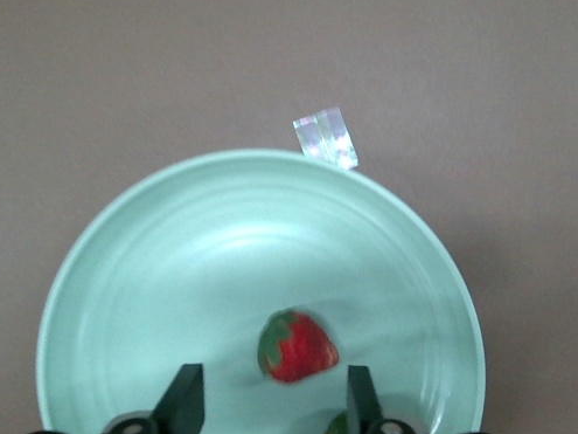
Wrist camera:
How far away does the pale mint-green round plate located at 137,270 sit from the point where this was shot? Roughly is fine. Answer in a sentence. The pale mint-green round plate located at 137,270 appears at a camera distance of 221 mm.
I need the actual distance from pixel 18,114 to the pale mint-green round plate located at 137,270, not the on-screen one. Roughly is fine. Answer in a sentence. Pixel 18,114 and the pale mint-green round plate located at 137,270 sit about 103 mm from each other.
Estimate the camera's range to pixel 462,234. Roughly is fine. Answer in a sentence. From where the picture was taken, pixel 462,234 is about 215 mm away.
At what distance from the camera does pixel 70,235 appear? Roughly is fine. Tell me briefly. The distance between the lens and pixel 70,235 is 232 mm.
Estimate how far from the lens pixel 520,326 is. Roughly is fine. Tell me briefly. Pixel 520,326 has a depth from the camera of 213 mm.
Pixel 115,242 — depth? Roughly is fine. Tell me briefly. The depth of pixel 115,242 is 214 mm.
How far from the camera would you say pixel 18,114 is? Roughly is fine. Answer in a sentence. Relative to the camera, pixel 18,114 sits at a depth of 234 mm.
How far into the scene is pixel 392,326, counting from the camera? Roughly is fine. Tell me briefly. The camera sees pixel 392,326 at a depth of 213 mm.
